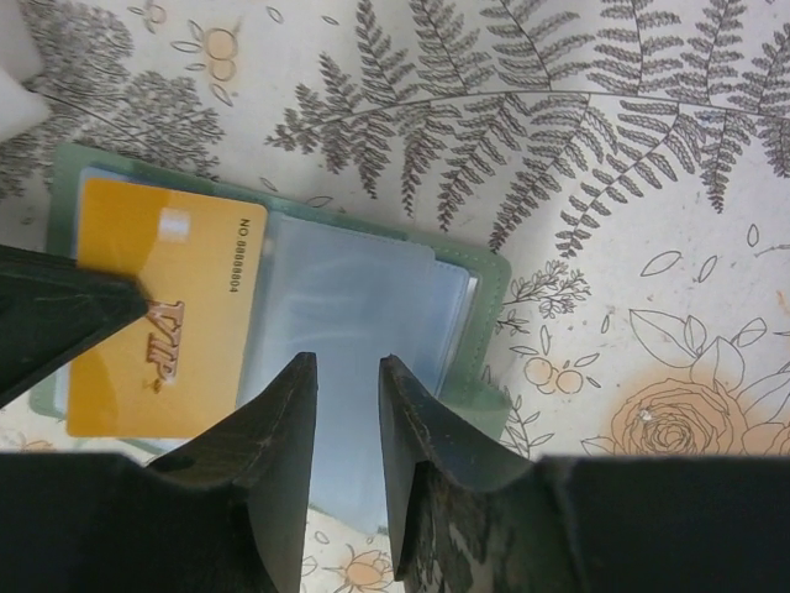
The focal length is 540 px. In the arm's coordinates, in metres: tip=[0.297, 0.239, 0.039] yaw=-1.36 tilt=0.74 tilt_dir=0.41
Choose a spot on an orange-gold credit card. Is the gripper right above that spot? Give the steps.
Orange-gold credit card: at (153, 382)
Spot straight below the gripper: (358, 350)
Gap right in the picture ≈ -0.067 m
Gap up in the picture ≈ -0.011 m
Picture right, in the arm's axes = (cos(yaw), sin(yaw)) = (cos(-1.36), sin(-1.36)) = (0.209, -0.978)
Picture up, in the arm's axes = (-sin(yaw), cos(yaw)) = (0.978, 0.209)
Move = gap right · picture right + gap up · picture up = -0.067 · (0.209, -0.978) + (-0.011) · (0.978, 0.209) = (-0.025, 0.063) m
Target = tip + move = (0.297, 0.239) + (-0.025, 0.063) = (0.272, 0.302) m
Distance to move = √((-0.025)² + 0.063²) = 0.068 m
Lined up (within 0.02 m)? 0.068 ≥ 0.02, so no
